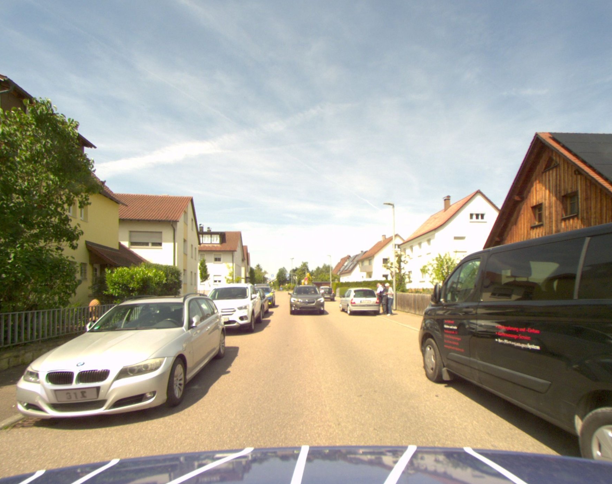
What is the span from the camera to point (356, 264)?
221 ft

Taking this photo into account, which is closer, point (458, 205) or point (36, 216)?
point (36, 216)

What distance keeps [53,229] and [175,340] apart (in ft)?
19.9

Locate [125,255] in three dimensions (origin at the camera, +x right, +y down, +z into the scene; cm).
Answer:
(-1071, 91, 1886)

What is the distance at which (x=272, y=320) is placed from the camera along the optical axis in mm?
14654

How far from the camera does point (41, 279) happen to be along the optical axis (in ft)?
22.0

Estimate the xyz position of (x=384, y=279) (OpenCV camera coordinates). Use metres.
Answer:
(12.23, 6.08, 49.46)

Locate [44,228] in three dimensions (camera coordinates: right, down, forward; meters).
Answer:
(-6.23, -0.28, 7.65)

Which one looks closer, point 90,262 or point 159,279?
point 159,279

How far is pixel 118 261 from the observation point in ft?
53.7

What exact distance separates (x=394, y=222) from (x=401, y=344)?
11.0 meters

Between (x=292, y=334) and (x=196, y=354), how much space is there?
5.88 metres

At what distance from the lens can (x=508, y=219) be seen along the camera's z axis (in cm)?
2026

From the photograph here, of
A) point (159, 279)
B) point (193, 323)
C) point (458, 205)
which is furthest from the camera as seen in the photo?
point (458, 205)

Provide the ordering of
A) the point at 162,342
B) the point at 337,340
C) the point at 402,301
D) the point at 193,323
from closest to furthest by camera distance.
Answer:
the point at 162,342 < the point at 193,323 < the point at 337,340 < the point at 402,301

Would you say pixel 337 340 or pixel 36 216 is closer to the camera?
pixel 36 216

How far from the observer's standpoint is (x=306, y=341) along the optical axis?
8988 millimetres

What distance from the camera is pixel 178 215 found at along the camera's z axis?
2621 cm

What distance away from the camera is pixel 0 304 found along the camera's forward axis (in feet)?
21.2

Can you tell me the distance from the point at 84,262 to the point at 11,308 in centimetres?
931

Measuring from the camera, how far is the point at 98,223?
53.4 feet

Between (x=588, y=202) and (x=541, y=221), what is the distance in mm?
3460

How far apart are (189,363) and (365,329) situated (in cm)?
814
